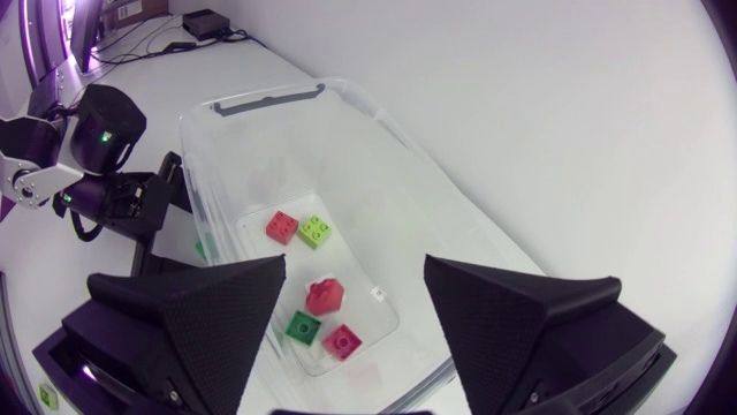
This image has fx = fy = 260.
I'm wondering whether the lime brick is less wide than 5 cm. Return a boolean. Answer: True
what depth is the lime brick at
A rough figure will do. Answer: 33 cm.
